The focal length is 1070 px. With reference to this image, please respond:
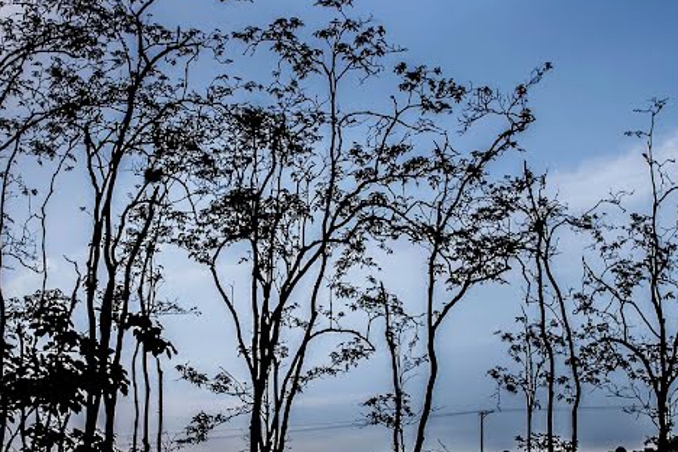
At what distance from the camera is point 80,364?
12453 mm

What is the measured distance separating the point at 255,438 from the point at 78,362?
794 inches

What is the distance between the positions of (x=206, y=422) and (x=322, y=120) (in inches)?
538

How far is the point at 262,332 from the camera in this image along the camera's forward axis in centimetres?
3354

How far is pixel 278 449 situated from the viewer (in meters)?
34.4

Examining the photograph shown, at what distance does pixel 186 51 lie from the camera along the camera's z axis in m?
29.3

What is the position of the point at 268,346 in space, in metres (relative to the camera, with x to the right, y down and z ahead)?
(-2.21, 3.80, 33.28)

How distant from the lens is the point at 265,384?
33.5m

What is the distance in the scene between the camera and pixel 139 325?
12.6 m

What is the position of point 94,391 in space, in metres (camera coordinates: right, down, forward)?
(-2.85, 1.93, 12.26)

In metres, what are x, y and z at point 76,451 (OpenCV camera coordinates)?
(-3.22, 2.75, 12.80)

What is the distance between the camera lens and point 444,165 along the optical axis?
123 ft

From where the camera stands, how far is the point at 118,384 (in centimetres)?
1242

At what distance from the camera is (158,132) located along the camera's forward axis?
3163cm
